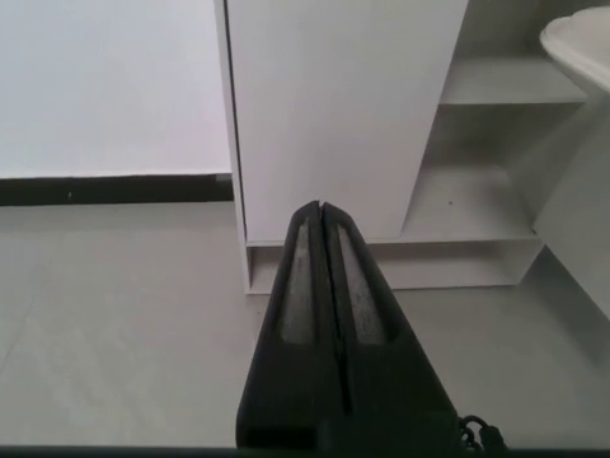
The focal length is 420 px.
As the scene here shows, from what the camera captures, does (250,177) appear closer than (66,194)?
Yes

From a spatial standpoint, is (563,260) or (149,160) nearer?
(563,260)

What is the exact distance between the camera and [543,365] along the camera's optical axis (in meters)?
0.639

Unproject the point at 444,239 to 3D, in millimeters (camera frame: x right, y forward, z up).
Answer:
(205, 626, -16)

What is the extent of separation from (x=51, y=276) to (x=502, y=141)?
0.821m

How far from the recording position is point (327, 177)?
52.3 cm

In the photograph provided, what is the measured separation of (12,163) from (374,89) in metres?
0.687

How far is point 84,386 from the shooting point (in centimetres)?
56.3

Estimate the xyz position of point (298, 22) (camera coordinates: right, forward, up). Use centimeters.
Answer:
(-0.9, 39.2, 19.7)

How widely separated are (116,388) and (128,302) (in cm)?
14.7

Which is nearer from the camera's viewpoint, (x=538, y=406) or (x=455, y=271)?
(x=538, y=406)

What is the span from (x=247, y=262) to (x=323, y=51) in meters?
0.325

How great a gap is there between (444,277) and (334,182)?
311 millimetres

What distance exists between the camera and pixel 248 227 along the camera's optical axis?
568 millimetres

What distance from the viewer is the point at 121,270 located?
2.317 ft

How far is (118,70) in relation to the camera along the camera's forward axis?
65.0cm

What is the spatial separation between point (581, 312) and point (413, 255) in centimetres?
29.3

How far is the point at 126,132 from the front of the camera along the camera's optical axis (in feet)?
2.373

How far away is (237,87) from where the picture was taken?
0.426 metres

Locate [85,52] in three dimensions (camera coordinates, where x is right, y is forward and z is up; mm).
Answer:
(-347, 627, 278)

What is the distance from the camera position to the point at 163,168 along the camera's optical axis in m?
0.778

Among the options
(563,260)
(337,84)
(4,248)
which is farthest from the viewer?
(4,248)

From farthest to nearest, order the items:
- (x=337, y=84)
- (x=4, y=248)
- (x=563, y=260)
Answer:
(x=4, y=248) → (x=563, y=260) → (x=337, y=84)
